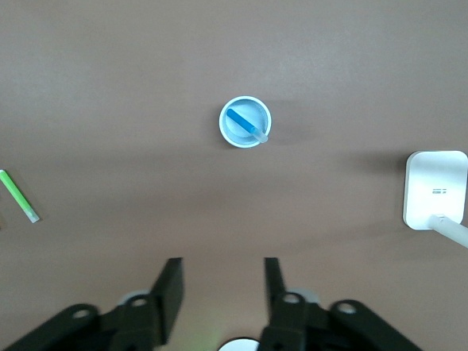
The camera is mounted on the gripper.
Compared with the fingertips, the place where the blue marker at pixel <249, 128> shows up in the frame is higher.
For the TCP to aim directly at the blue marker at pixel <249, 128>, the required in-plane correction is 2.7 cm right and 7.4 cm up.
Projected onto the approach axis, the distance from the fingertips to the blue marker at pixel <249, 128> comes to 44.0 cm.
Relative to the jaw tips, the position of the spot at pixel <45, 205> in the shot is higher.
